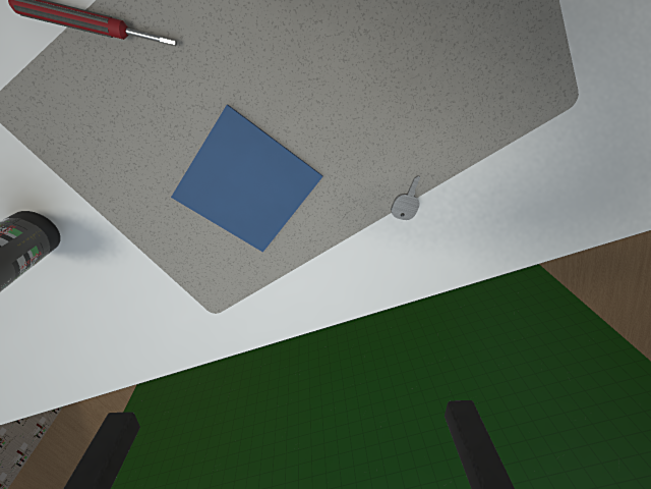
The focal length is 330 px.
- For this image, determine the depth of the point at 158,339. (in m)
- 0.380 metres
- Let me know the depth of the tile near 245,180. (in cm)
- 28.9 centimetres
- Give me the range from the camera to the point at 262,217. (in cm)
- 30.7 centimetres
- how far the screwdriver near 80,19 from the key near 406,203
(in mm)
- 277 millimetres
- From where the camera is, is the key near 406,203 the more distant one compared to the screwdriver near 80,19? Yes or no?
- yes
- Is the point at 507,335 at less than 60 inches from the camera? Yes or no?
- yes
